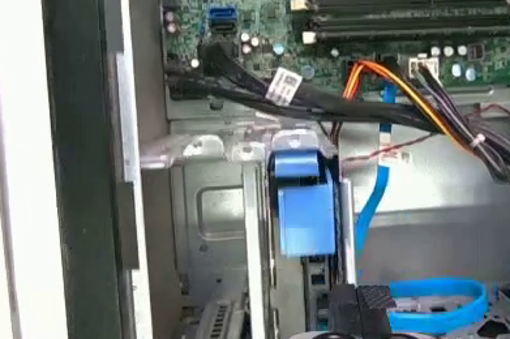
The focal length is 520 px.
Input: What's the real length of the blue bracket at pixel (305,184), longest dimension?
Options: 8.2 cm | 4.1 cm | 33.2 cm | 16.5 cm
Output: 4.1 cm
Input: need width of the blue bracket at pixel (305,184)
Options: 8.8 cm | 2.1 cm | 4.3 cm
Output: 2.1 cm
Input: From where this photo was taken, how far away is the blue bracket at pixel (305,184)?
Options: 20.1 cm | 30.7 cm
Output: 20.1 cm
